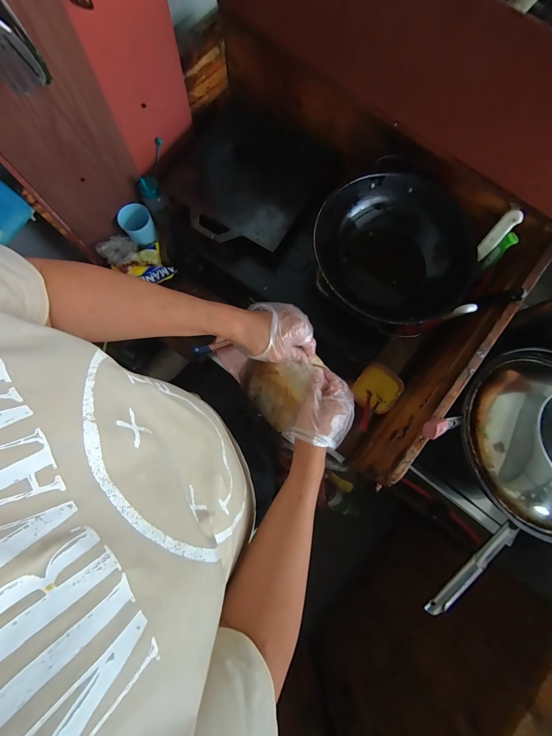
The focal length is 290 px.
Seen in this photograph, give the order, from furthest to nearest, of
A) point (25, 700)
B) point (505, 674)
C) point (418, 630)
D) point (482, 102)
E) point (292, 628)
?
point (418, 630)
point (505, 674)
point (482, 102)
point (292, 628)
point (25, 700)

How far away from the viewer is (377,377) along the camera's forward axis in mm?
692

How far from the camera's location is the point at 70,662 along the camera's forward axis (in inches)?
5.29

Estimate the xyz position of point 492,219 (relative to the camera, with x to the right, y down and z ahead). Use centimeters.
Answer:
(41.1, -28.2, 55.3)

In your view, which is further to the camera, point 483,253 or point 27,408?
point 483,253

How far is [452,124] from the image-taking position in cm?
57.1

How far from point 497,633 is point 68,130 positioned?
1.373m

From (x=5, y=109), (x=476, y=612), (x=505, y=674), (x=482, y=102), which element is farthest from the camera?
(x=476, y=612)

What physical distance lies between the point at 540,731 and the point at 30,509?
968 millimetres

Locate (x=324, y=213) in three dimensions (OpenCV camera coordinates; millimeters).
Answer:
(94, -299, 566)

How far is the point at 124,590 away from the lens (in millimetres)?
167

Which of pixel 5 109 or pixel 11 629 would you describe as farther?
pixel 5 109

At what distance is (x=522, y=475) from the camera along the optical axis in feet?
1.735

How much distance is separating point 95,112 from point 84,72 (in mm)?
64

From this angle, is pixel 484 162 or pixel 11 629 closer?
pixel 11 629

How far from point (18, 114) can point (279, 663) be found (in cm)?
81.9

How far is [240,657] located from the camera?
0.272 metres

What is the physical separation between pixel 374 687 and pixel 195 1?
1.789 m

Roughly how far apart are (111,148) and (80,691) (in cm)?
79.7

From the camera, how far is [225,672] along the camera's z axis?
25.5 cm

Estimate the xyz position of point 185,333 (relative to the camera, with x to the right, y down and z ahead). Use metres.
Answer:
(-0.126, -0.048, 0.406)

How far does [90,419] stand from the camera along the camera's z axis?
0.702ft

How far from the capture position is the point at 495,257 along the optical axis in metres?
0.564
